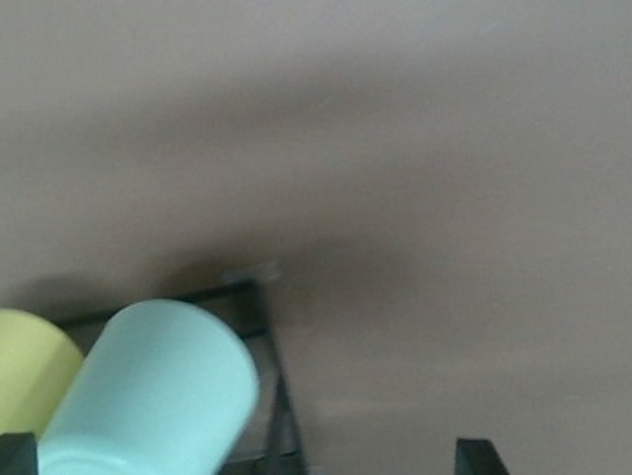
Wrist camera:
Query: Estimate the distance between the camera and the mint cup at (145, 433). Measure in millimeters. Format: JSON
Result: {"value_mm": 255}
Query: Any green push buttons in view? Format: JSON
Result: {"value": false}
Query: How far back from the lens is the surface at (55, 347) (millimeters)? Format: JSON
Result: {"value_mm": 308}
